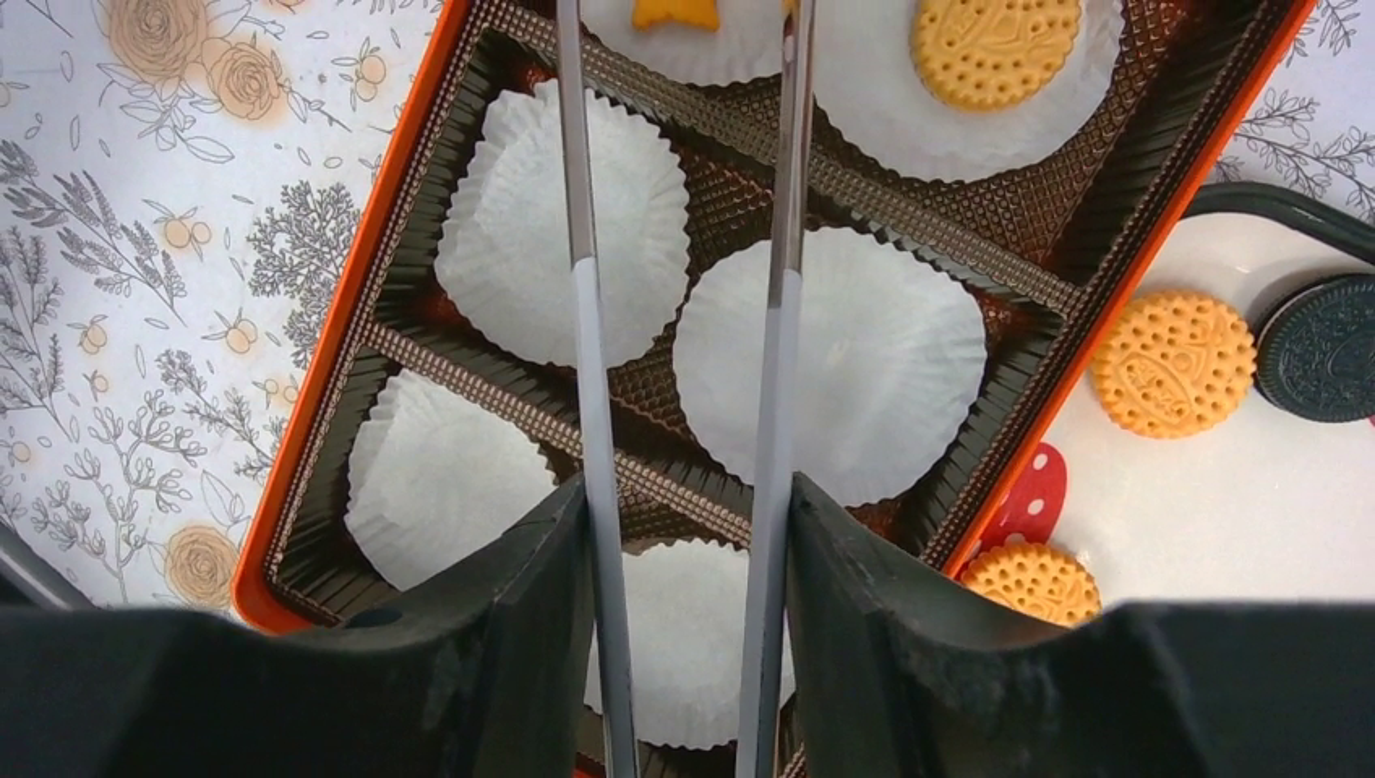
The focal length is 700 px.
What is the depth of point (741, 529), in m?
0.218
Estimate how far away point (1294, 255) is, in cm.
21.8
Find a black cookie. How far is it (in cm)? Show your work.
Location: (1315, 352)
Opposite edges: (1315, 284), (1315, 420)
Size in the image = 420 - 284 = 136 px
Real size: about 4.2 cm
Distance = focal length * real size / size in the image = 700 * 4.2 / 136 = 21.6 cm
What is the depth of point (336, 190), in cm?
26.3
